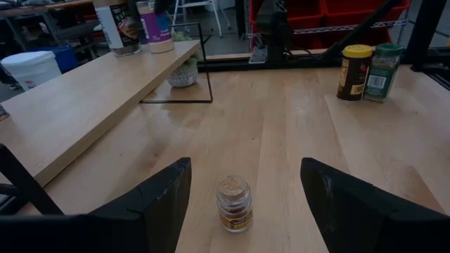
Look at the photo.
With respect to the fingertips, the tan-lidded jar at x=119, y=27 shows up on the left side of the frame.
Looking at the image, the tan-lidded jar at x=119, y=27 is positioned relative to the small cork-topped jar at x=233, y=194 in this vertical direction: up.
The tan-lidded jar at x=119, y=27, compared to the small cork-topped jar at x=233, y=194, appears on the left side in the image.
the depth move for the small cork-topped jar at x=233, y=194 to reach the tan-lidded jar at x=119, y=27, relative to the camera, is farther
